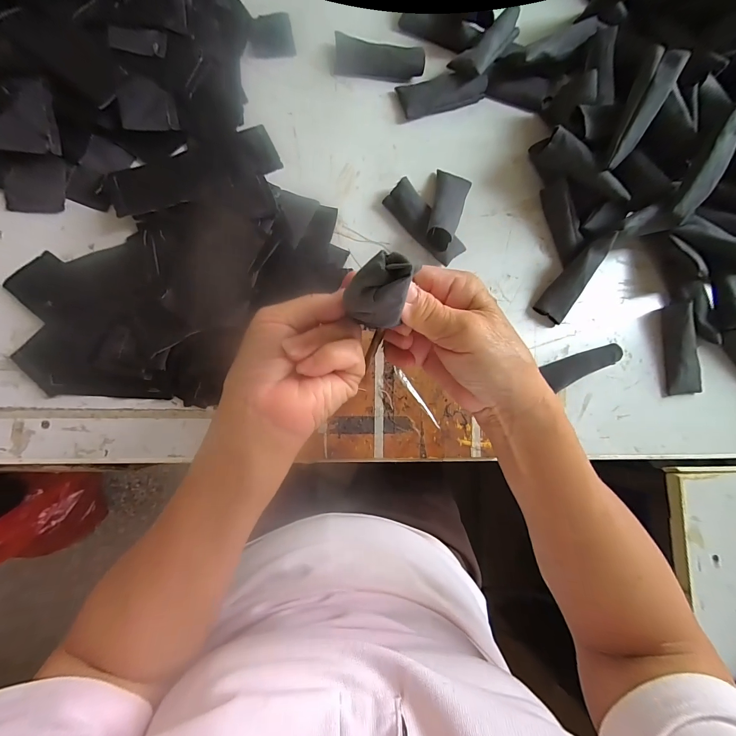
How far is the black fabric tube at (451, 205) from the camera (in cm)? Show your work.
Opposite edges: (456, 175), (433, 247)
Physical size: about 8.4 cm
Apparent size = sqrt((456 - 433)^2 + (247 - 175)^2) = 76 px
Focal length: about 350 px
Distance = focal length * physical size / apparent size = 350 * 8.4 / 76 = 38.7 cm
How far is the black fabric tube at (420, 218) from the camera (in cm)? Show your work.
Opposite edges: (393, 187), (454, 258)
Physical size: about 10.4 cm
Apparent size = sqrt((454 - 393)^2 + (258 - 187)^2) = 94 px
Distance = focal length * physical size / apparent size = 350 * 10.4 / 94 = 38.7 cm
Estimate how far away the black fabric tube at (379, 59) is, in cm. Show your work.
Opposite edges: (334, 52), (424, 69)
Physical size: about 10.9 cm
Apparent size = sqrt((424 - 334)^2 + (69 - 52)^2) = 92 px
Distance = focal length * physical size / apparent size = 350 * 10.9 / 92 = 41.5 cm
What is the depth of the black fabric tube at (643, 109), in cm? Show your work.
Opposite edges: (675, 50), (613, 169)
Physical size: about 13.6 cm
Apparent size = sqrt((675 - 613)^2 + (169 - 50)^2) = 134 px
Distance = focal length * physical size / apparent size = 350 * 13.6 / 134 = 35.5 cm
